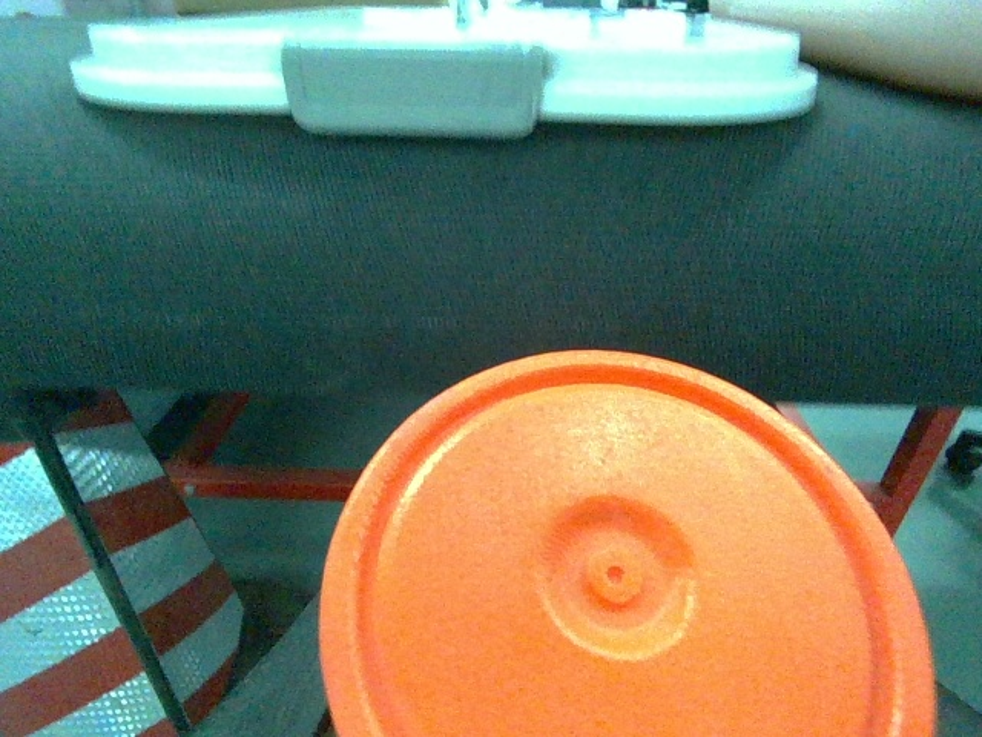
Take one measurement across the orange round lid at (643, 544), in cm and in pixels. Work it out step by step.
Actual size: about 5.8 cm
Edge pixels: (332, 544), (892, 544)
Size in the image = 892 - 332 = 560 px
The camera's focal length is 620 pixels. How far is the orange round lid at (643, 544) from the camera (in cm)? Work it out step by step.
Depth = focal length * actual size / size in the image = 620 * 5.8 / 560 = 6.4 cm
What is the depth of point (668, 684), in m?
0.06
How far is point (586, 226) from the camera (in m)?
0.17
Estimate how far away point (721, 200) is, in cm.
16.5
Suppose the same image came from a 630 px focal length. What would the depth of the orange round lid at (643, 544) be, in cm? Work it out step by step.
Depth = focal length * actual size / size in the image = 630 * 5.8 / 560 = 6.5 cm
